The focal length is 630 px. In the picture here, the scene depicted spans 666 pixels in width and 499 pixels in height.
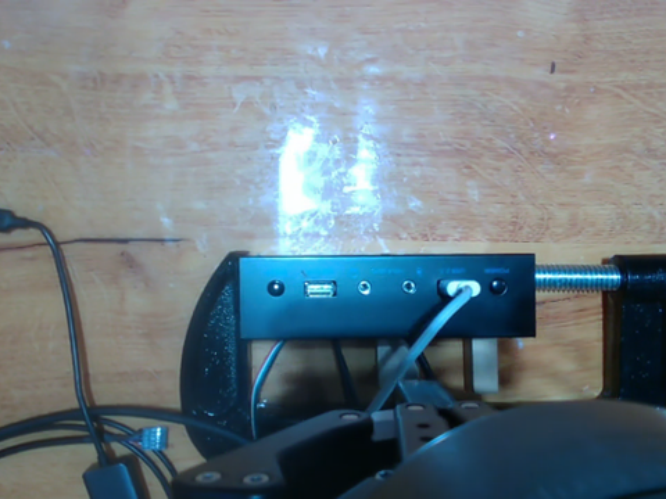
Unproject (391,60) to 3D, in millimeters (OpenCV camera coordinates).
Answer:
(37, -119, 397)

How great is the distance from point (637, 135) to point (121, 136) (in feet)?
1.062

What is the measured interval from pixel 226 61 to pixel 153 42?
47mm

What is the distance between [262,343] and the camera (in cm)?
38.7

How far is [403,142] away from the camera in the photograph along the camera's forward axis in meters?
0.396

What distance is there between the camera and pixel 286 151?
39.3 cm

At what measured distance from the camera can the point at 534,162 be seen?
0.399 m

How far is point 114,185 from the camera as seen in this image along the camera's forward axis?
389 mm

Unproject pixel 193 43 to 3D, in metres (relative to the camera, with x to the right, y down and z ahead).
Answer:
(-0.087, -0.129, 0.392)

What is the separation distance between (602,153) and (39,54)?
0.358 metres

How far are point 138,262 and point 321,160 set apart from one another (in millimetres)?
132

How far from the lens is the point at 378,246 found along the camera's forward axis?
395 millimetres

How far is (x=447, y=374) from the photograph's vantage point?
1.289 feet

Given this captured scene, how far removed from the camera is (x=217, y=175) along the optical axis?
39.1cm

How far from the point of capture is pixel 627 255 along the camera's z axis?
38.3cm

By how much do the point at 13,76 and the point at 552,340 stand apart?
1.231 ft

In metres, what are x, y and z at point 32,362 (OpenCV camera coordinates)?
(-0.187, 0.070, 0.386)

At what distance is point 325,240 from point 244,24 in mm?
145
